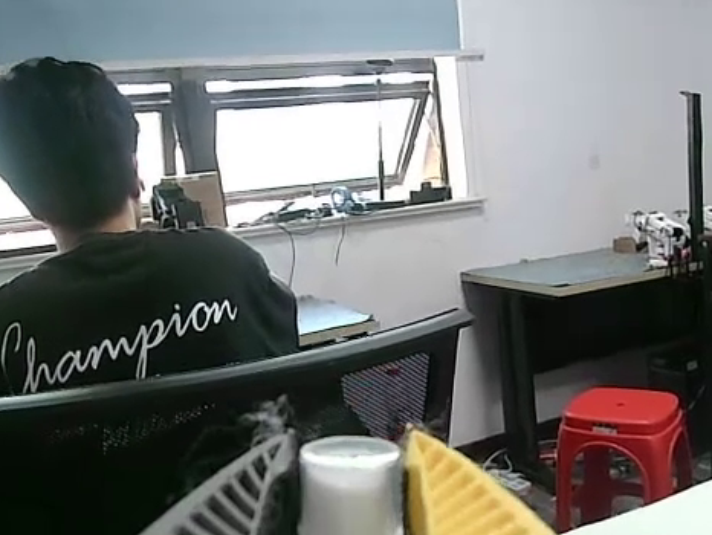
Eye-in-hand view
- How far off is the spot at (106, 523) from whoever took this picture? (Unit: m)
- 0.65 meters
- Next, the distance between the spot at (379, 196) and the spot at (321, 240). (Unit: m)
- 0.29 meters
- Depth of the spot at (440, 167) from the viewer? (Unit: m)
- 2.42 meters
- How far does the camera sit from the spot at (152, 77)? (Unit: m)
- 1.98 meters
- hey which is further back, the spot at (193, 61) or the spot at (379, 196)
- The spot at (379, 196)
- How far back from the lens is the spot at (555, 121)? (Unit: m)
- 2.41 meters
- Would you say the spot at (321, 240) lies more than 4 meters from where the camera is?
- No
